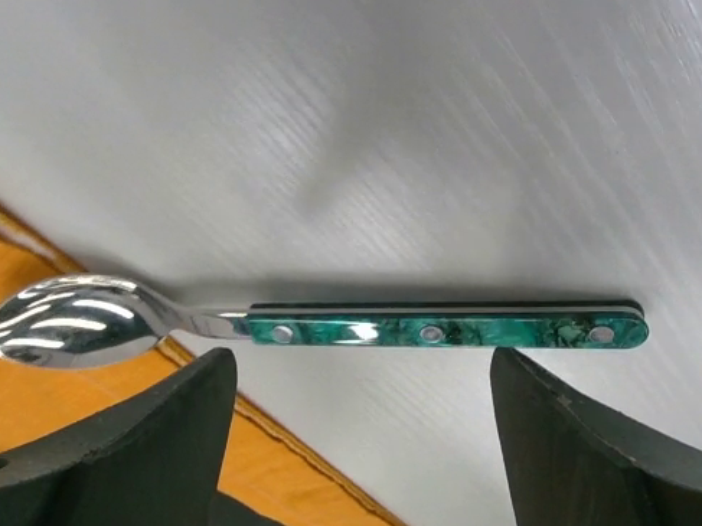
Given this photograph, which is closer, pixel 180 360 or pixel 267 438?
pixel 180 360

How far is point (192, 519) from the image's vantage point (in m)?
0.11

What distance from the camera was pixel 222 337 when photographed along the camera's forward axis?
19.6 cm

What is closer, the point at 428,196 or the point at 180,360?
the point at 428,196

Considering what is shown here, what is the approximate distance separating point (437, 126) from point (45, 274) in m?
0.15

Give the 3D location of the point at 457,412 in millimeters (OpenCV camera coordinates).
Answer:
(38, 54, 199)

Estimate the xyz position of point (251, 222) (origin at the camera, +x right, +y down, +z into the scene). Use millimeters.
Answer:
(-28, -11, 163)

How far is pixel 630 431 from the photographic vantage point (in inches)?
3.40

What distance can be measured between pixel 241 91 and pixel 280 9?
0.02 metres

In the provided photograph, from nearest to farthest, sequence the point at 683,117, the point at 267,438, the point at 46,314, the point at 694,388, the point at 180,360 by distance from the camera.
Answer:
1. the point at 683,117
2. the point at 694,388
3. the point at 46,314
4. the point at 180,360
5. the point at 267,438

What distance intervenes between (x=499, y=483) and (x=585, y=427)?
6.01 inches

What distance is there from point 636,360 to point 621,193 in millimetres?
60

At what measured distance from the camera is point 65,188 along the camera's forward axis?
0.17 metres

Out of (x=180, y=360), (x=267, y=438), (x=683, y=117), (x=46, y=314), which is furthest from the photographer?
(x=267, y=438)

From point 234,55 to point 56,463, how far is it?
92 millimetres

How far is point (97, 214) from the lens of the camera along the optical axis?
0.577 feet

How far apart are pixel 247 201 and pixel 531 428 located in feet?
0.31

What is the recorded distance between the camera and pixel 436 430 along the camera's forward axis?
210mm

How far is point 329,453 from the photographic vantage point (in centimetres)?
24.2

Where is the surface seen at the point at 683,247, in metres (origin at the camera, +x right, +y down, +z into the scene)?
(0.080, -0.004, 0.132)

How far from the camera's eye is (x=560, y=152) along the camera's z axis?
12.5 cm

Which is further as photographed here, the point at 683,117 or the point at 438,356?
the point at 438,356

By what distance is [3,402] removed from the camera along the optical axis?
28.1 centimetres
